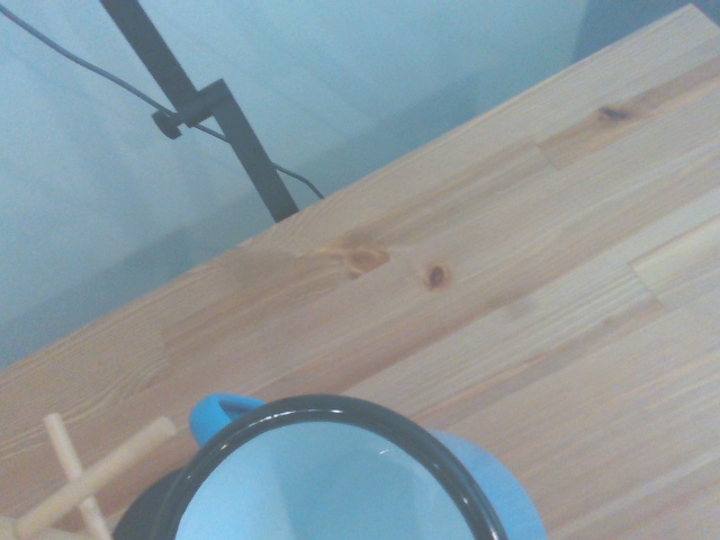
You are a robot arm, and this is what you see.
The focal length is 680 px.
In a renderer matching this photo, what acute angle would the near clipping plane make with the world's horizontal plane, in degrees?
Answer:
32
